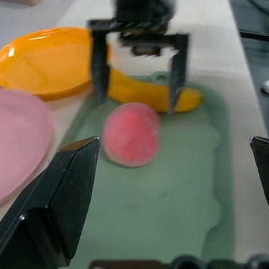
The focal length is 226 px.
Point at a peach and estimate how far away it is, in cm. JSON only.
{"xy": [130, 136], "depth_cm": 22.6}
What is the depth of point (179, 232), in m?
0.21
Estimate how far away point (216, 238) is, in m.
0.20
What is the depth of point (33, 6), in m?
0.56
